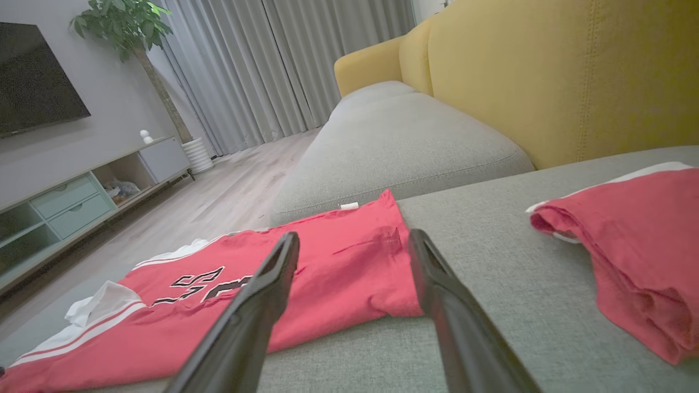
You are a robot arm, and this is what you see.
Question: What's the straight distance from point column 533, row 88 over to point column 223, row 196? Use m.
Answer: Approximately 2.00 m.

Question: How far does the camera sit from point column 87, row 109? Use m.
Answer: Approximately 2.09 m.

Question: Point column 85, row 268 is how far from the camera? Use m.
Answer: Approximately 1.56 m.

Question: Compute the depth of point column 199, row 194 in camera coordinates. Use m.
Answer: Approximately 2.25 m.

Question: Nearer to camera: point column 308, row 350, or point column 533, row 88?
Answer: Point column 308, row 350.

